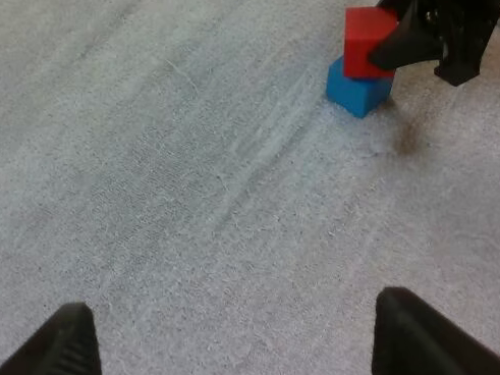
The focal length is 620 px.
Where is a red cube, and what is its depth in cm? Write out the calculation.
Position in the image: (369, 24)
Opposite edges: (369, 77), (371, 7)
Size in pixels = sqrt((371 - 369)^2 + (77 - 7)^2) = 70 px
True size ≈ 5.4 cm
Depth = focal length * true size / size in pixels = 620 * 5.4 / 70 = 47.8 cm
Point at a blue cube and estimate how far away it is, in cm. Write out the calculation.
Position in the image: (359, 96)
Opposite edges: (328, 78), (383, 101)
Size in pixels = sqrt((383 - 328)^2 + (101 - 78)^2) = 60 px
True size ≈ 5.0 cm
Depth = focal length * true size / size in pixels = 620 * 5.0 / 60 = 51.7 cm
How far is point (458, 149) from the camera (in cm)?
50.6
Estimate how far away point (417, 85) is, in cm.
54.9
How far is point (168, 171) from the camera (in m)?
0.516
